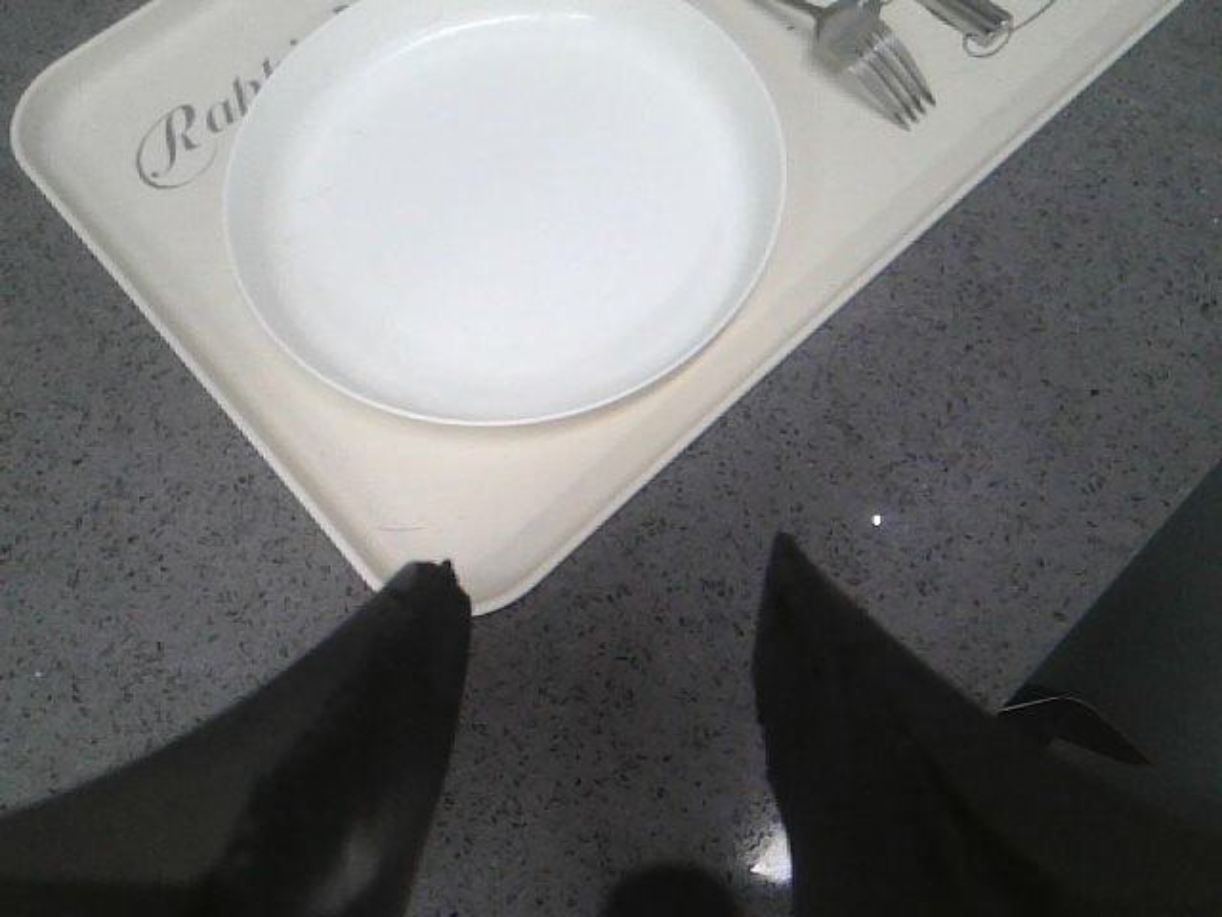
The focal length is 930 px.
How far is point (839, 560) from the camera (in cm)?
27.5
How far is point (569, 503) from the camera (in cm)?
28.2
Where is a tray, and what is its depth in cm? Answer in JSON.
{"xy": [125, 128], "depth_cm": 34.9}
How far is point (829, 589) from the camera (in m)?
0.108
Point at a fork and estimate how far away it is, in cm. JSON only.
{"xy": [854, 42], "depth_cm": 32.9}
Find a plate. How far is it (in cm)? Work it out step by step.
Pixel: (503, 209)
Opposite edges: (224, 212), (779, 212)
Apparent span = 779 - 224 = 555 px
Real span ≈ 18.1 cm
Distance = focal length × real span / apparent span = 930 × 18.1 / 555 = 30.3 cm
